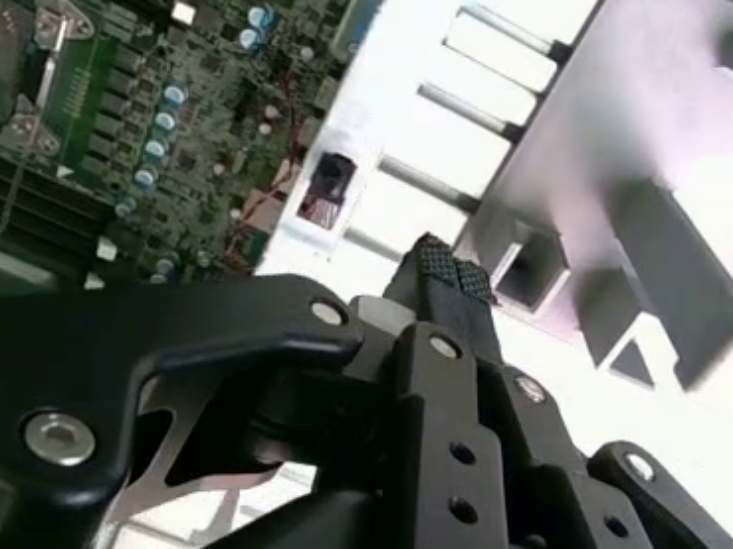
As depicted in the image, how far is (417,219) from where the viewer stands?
0.389 metres

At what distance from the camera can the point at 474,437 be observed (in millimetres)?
96

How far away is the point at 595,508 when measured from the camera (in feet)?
0.305

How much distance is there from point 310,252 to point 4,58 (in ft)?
0.682

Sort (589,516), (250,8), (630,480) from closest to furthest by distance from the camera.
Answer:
(589,516), (630,480), (250,8)

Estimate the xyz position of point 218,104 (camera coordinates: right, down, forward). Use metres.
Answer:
(-0.064, -0.073, 0.348)

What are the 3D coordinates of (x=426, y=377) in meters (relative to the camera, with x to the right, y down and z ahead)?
(0.008, 0.014, 0.107)

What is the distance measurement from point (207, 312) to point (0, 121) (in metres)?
0.298

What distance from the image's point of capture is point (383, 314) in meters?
0.133

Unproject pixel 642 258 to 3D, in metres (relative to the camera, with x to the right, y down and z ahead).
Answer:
(0.121, -0.007, 0.343)

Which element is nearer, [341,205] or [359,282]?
[341,205]

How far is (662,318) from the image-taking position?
30.1 centimetres

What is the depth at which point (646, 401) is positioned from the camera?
43.0 centimetres

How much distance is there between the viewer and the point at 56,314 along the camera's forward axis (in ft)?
0.289

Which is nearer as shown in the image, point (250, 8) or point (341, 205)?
point (341, 205)

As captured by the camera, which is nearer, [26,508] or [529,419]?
[26,508]

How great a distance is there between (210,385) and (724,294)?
227 millimetres

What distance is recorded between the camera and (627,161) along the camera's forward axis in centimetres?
36.4

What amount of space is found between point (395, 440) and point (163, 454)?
0.029 metres

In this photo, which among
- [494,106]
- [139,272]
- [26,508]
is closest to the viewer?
[26,508]

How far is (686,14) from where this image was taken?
0.335m

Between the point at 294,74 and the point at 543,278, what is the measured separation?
142mm

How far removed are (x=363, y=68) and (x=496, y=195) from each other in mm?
198
